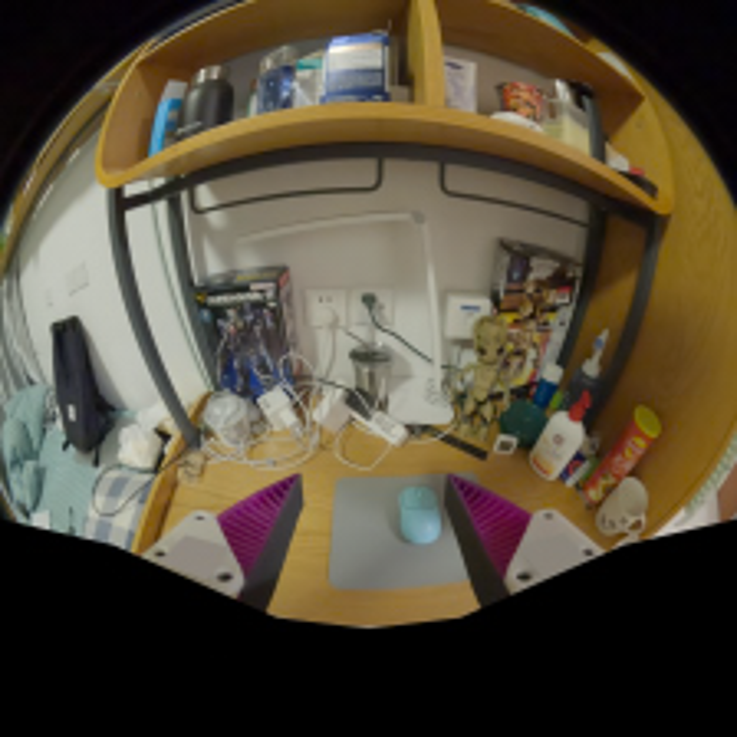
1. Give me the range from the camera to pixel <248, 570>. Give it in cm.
6.7 cm
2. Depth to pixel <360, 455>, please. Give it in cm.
53.9 cm
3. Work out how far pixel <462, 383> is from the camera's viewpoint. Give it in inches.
24.3 in
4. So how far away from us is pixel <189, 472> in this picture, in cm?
47.2 cm
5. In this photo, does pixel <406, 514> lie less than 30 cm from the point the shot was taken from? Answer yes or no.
no
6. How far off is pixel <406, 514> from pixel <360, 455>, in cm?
16.7 cm
